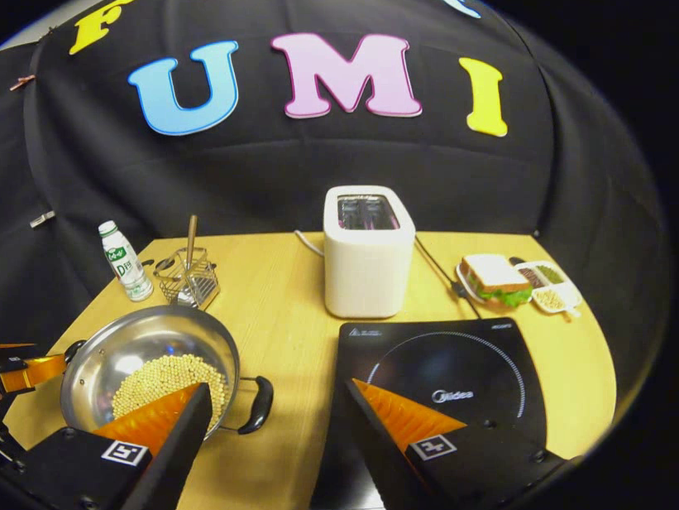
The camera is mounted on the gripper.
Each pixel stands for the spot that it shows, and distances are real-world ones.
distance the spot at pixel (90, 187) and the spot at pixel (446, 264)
40.9 inches
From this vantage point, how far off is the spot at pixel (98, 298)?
17.9 inches
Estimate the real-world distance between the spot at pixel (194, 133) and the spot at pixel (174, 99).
5.6 inches
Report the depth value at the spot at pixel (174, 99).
20.8 inches
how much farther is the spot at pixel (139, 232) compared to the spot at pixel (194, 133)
3.7 inches
